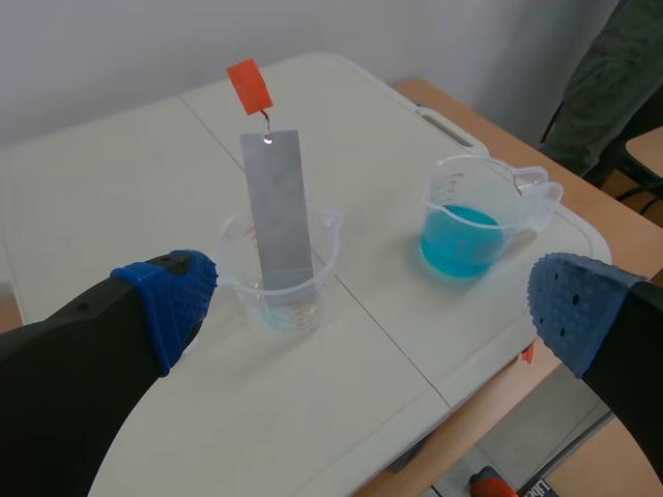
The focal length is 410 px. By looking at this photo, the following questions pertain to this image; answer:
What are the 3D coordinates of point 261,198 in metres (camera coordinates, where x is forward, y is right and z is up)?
(0.283, -0.051, 0.041)

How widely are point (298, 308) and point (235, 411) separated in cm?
9.3

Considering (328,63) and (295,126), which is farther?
(328,63)

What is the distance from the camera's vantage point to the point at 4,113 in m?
0.57

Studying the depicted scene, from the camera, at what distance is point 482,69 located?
3.922 feet

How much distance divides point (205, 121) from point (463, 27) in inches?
31.33

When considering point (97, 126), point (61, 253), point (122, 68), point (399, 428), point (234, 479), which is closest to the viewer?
point (234, 479)

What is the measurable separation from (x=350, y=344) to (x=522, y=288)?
0.588 ft

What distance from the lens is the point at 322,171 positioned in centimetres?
49.5

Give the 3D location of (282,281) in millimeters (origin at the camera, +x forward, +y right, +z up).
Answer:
(315, -41, -18)

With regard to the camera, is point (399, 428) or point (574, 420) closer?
point (399, 428)

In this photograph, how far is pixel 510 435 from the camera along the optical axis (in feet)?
3.95

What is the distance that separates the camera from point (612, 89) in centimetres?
106.6

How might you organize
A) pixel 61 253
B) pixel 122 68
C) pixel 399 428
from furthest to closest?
pixel 122 68 > pixel 61 253 > pixel 399 428

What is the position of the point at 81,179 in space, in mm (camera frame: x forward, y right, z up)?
(477, -300, 92)

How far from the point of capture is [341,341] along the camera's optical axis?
0.35m

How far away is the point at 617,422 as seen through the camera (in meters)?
0.53

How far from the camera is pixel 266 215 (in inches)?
11.37

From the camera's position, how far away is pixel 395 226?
0.44 metres

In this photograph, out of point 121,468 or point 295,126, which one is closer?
point 121,468

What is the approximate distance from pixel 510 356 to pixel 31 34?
0.69 metres

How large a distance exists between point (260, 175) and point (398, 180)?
24.9 centimetres

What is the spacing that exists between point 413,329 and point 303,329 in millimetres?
98
